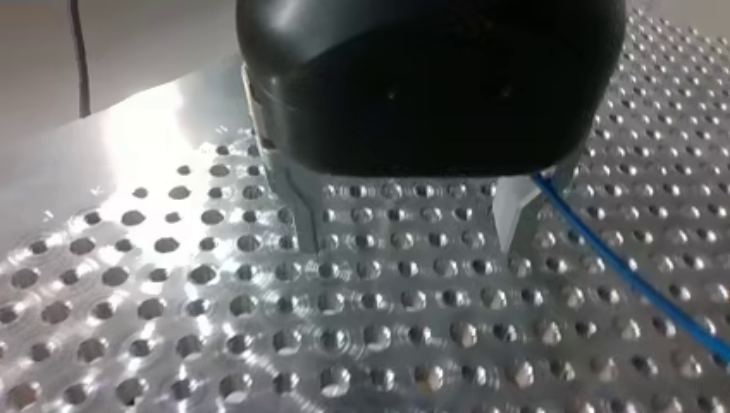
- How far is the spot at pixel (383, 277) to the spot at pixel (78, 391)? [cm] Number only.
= 9.9
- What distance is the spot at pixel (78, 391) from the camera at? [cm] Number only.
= 14.7
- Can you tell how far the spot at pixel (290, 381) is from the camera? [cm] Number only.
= 15.5
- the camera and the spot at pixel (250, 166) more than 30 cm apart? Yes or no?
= no
